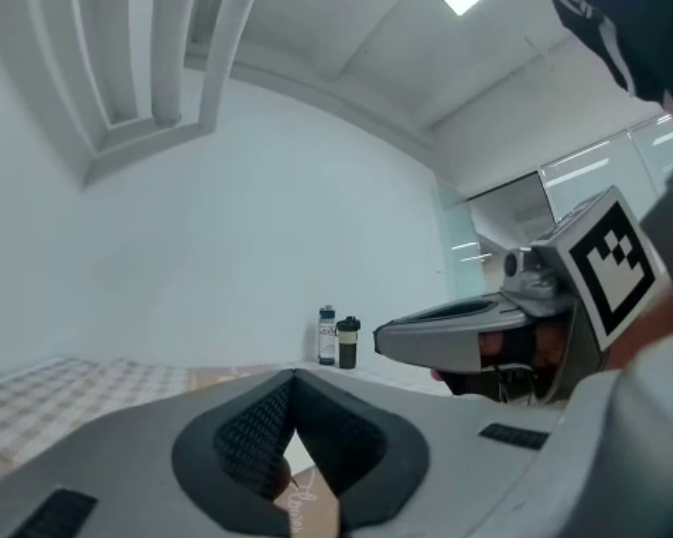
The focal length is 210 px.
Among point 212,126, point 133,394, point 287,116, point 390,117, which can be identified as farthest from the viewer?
point 390,117

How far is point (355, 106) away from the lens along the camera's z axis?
6.049ft

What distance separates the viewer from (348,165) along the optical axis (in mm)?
1362

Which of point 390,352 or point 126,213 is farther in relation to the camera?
point 126,213

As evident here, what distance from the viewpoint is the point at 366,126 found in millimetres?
1859

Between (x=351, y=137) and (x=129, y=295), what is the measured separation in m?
1.684

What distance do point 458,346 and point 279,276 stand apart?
894 millimetres

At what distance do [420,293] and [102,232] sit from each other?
1.884 m

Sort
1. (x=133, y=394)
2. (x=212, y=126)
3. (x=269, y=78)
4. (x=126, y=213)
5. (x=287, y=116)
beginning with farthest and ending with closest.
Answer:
(x=269, y=78), (x=287, y=116), (x=212, y=126), (x=126, y=213), (x=133, y=394)

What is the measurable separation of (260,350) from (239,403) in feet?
2.870

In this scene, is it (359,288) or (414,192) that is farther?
(414,192)

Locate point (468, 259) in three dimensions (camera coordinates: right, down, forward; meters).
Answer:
(1.455, -0.096, 2.224)

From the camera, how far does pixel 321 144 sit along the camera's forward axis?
126.0 cm

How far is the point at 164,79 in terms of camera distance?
48.7cm

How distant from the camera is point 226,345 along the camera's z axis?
75.9 cm

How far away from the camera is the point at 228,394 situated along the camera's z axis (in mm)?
71

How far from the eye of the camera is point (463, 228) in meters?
2.284

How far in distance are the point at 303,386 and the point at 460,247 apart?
2447mm

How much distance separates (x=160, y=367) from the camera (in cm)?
57.2

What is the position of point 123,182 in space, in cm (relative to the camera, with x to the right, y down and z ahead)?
(-88.2, -36.6, 58.0)

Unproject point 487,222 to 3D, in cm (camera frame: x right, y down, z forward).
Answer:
(238.2, -69.3, 305.5)

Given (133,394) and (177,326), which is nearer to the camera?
(133,394)

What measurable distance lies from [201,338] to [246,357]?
0.204 m
